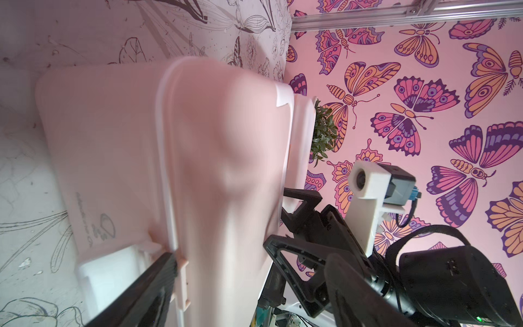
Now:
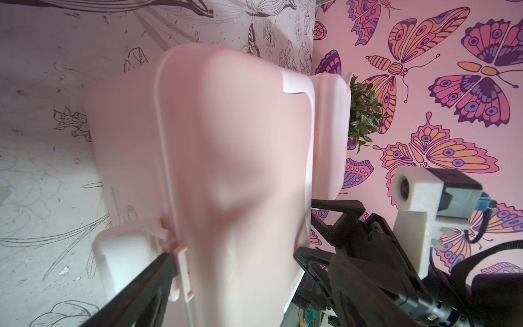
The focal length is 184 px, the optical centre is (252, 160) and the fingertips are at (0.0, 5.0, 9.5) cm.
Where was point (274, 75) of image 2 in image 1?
[272, 93]
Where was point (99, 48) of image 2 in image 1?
[97, 30]
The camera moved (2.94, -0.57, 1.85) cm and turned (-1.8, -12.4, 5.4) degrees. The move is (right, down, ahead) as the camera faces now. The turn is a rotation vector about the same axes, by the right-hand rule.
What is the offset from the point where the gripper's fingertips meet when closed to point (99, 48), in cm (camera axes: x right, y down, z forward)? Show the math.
In image 1: (97, 30)
Lens distortion: small
Corrected for the turn = (97, 30) rotated by (1.8, 12.4, -5.4) degrees = (143, 52)
Shift in x = 143 - 99 = 44 px
Pixels from centre = 143 - 252 = -109 px
Depth = (focal length * move right - pixels from centre * move ahead) / shift = (184 * 2.94 - (-109) * 1.85) / 44 = (540.96 - (-201.65)) / 44 = 742.61 / 44 = 16.9 cm
Right of the camera ~ -14.2 cm
Down from the camera ~ -9.7 cm
From the fingertips = (right, down, depth) - fingertips = (-14.2, -9.7, 16.9) - (0.0, 5.0, 9.5) = (-14.2, -14.7, 7.4) cm
Would closing now pinch that exact spot? no
